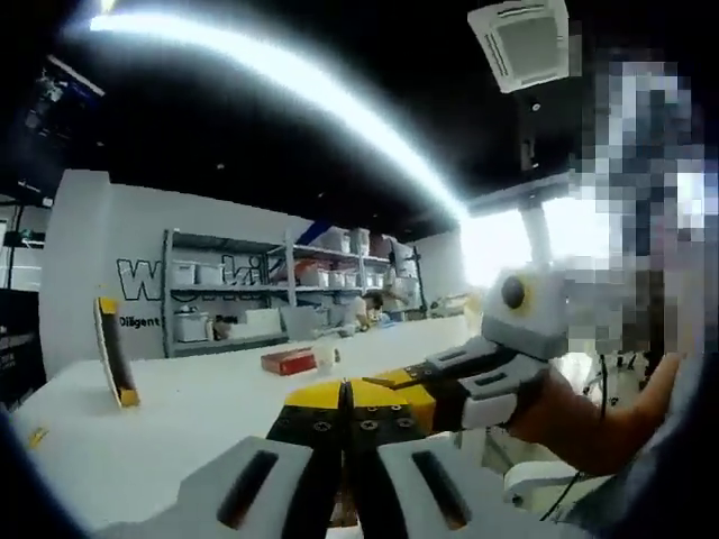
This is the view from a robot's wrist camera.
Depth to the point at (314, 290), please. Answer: 3.36 m
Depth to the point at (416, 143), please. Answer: 2.57 m
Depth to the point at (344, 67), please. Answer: 1.40 m
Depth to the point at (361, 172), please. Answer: 3.18 m
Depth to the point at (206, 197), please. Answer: 2.72 m
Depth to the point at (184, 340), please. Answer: 1.74 m
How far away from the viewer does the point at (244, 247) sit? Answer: 2.83 m
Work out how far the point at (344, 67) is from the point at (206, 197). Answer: 2.45 m
